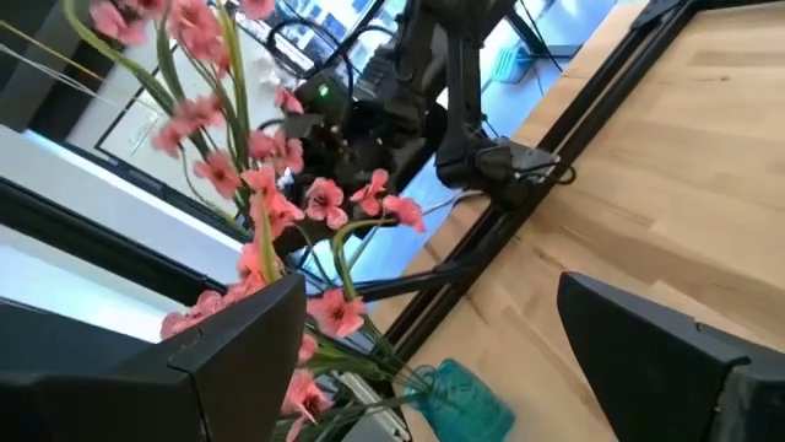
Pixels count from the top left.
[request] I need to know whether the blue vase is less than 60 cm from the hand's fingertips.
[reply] yes
